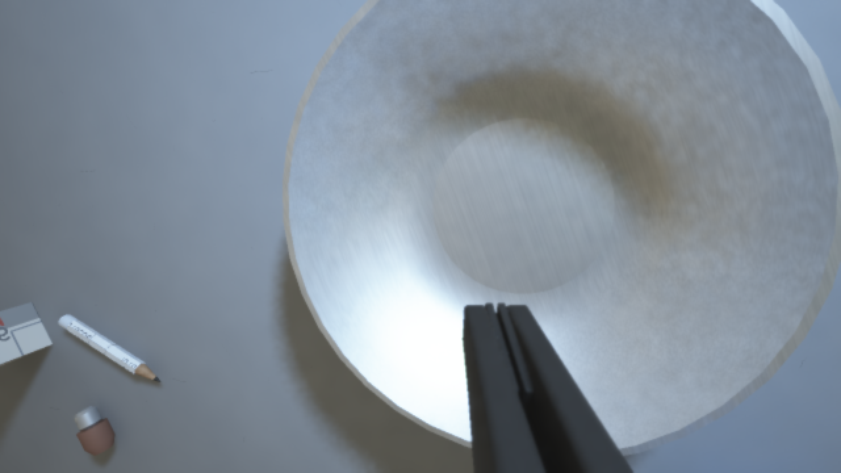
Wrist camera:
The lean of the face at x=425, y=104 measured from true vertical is 53°.
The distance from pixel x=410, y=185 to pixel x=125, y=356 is 24.8 cm.
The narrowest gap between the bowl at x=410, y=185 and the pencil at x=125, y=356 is 18.2 cm.
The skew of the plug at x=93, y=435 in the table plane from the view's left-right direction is 66°.
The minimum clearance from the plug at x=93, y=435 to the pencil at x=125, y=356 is 5.3 cm.
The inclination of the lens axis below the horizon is 69°.
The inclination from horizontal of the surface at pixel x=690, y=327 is 47°.
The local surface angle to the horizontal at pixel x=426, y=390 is 58°.
